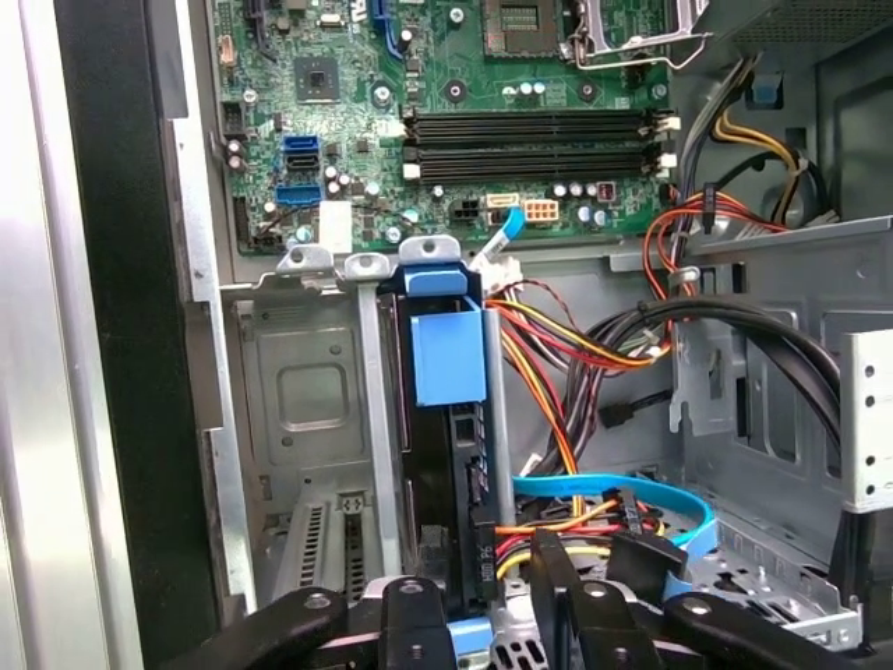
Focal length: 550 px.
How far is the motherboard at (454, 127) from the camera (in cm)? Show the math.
Actual span ≈ 23.3 cm
Edges: (221, 127), (660, 127)
Span in pixels = 660 − 221 = 439 px
Distance from the camera = focal length × actual span / span in pixels = 550 × 23.3 / 439 = 29.2 cm
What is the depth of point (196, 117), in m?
0.137
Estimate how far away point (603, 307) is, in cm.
33.4
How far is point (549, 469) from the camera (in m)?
0.259
